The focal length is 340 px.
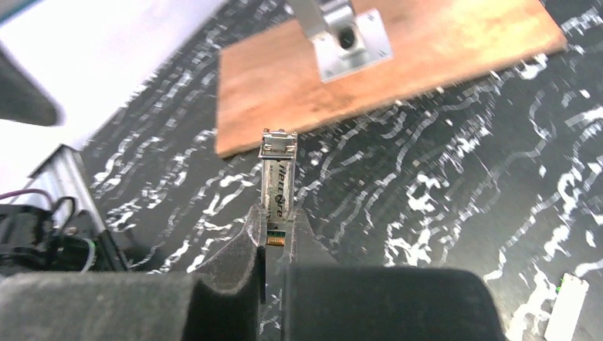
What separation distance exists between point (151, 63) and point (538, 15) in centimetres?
66.3

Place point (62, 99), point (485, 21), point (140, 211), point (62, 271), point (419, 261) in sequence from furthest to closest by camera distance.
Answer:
point (62, 99), point (140, 211), point (62, 271), point (485, 21), point (419, 261)

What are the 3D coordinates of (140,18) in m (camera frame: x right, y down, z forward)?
(-0.312, -0.295, 0.644)

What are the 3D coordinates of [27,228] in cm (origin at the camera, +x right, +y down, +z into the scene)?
(-33.8, 7.2, 40.4)

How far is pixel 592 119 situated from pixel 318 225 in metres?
0.29

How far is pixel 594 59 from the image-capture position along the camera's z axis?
13.54 inches

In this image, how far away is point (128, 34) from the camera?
25.43 inches

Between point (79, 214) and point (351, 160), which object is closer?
point (351, 160)

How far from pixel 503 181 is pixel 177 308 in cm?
35.9

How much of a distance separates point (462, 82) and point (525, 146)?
0.10 meters

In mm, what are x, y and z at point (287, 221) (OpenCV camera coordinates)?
(-5, 19, 123)

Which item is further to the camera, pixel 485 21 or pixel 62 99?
pixel 62 99

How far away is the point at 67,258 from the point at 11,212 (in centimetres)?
9.1

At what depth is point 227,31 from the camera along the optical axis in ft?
2.08

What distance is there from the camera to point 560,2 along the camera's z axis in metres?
0.39

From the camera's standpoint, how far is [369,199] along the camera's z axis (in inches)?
14.64

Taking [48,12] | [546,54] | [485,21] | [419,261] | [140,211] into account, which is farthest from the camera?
[48,12]

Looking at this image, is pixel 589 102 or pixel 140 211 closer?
pixel 589 102

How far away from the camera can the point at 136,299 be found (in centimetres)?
3.1

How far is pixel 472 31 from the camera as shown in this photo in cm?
40.4

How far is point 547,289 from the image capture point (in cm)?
27.4

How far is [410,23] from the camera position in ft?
1.47

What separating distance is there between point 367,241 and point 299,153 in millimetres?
149
